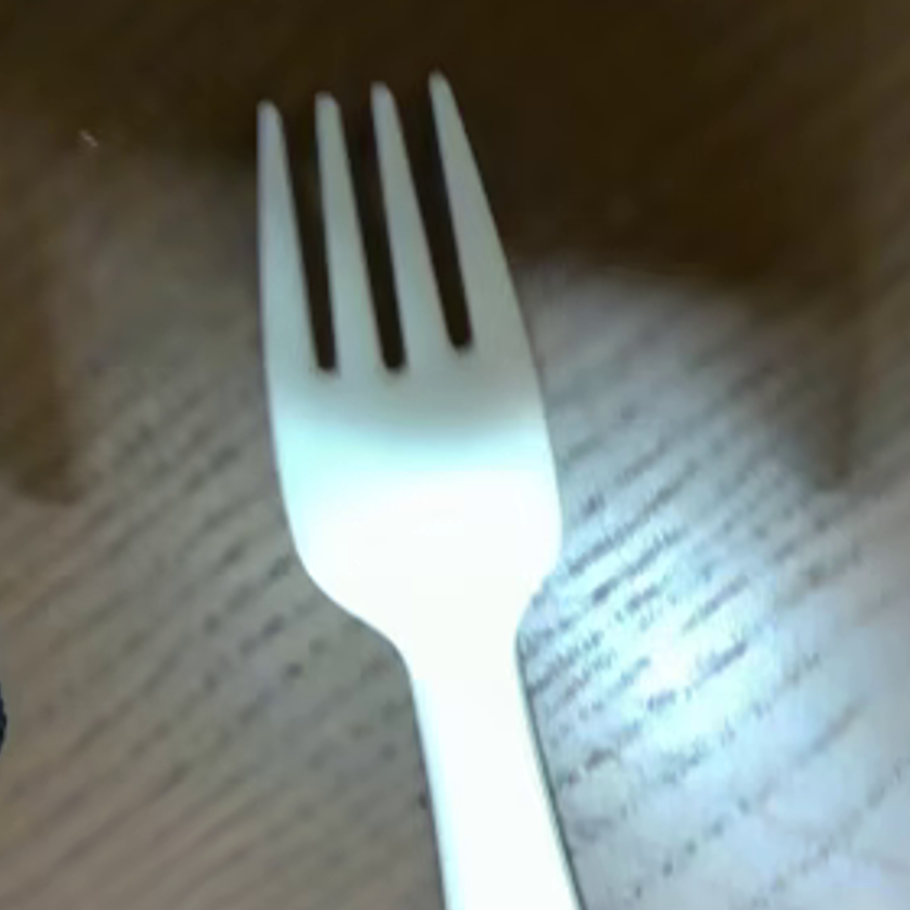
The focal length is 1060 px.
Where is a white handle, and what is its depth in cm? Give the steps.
Pixel: (498, 827)
Edges: (429, 795), (541, 772)
Apparent span = √((541 - 429)² + (795 - 772)²) = 114 px
Actual span ≈ 1.3 cm
Depth = focal length · actual span / apparent span = 1060 · 1.3 / 114 = 12.1 cm
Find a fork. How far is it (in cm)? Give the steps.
Pixel: (417, 476)
Edges: (293, 531), (555, 483)
Apparent span = √((555 - 293)² + (531 - 483)²) = 266 px
Actual span ≈ 2.5 cm
Depth = focal length · actual span / apparent span = 1060 · 2.5 / 266 = 10.0 cm
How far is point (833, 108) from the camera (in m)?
0.095
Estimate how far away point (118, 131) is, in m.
0.096
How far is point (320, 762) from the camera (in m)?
0.123
